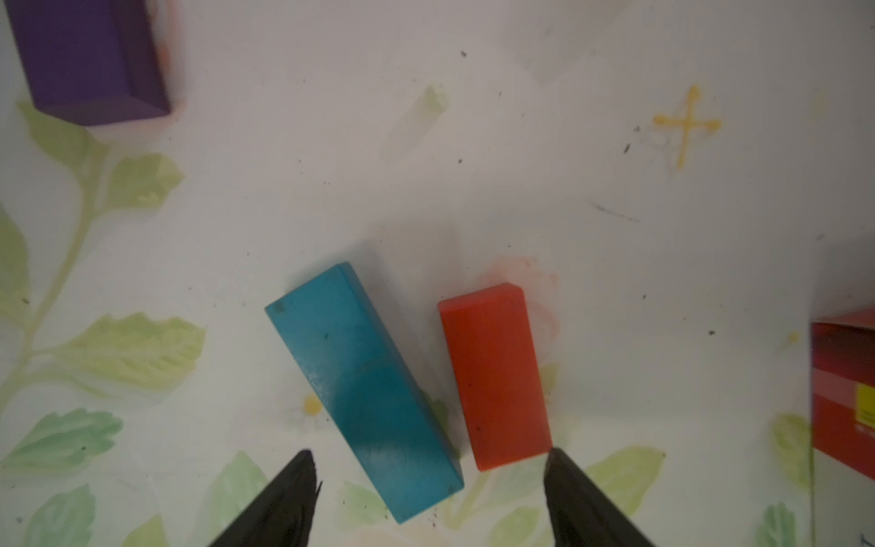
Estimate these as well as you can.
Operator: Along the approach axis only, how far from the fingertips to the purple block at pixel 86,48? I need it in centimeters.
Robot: Close to 4.2 centimeters.
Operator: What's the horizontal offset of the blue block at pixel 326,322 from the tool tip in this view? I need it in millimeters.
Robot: 35 millimeters to the left or so.
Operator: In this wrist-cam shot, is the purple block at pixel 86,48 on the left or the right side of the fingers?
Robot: Looks like left.
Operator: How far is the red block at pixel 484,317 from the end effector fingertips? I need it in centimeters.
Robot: 4.5 centimeters away.
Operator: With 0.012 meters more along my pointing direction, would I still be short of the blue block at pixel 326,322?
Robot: Yes.
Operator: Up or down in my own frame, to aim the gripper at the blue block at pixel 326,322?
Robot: It's up.
